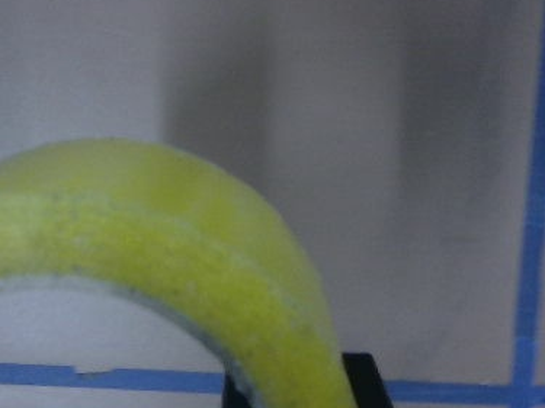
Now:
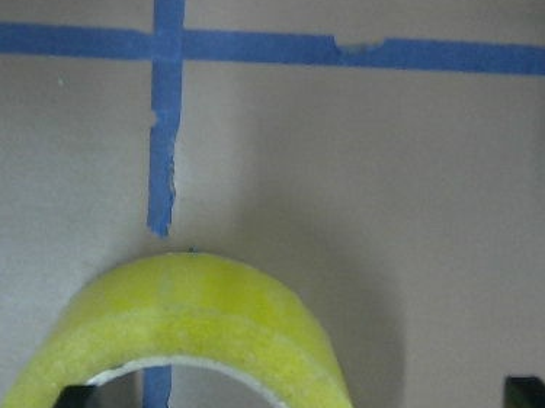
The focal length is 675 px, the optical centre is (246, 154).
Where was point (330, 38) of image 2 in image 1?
[69, 365]
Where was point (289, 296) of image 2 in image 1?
out of view
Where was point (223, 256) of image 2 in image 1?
out of view
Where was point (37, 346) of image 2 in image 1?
out of view
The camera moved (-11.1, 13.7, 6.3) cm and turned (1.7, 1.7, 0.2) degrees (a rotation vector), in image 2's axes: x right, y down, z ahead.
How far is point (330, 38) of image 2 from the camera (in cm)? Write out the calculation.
Match in image 1: (69, 365)
Lens distortion: small
Without the rotation = (69, 365) rotated by (-1.7, -1.7, -0.2) degrees = (46, 390)
Parallax in y = 390 - 38 = 352 px
Pixels from centre = 390 - 154 = 236 px
Depth = (focal length * move down - pixels from centre * move ahead) / parallax = (675 * 13.7 - 236 * 6.3) / 352 = (9247.5 - 1486.8) / 352 = 7760.7 / 352 = 22.0 cm
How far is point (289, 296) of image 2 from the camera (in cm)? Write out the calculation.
Match in image 1: out of view, so can't triangulate
Estimated depth ≈ 22.4 cm
